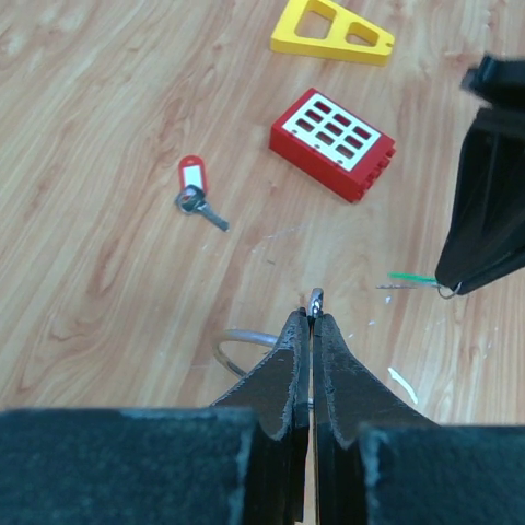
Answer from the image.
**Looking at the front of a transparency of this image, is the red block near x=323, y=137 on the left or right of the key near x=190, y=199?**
Right.

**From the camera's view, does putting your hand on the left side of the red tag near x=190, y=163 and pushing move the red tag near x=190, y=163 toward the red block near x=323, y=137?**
Yes.

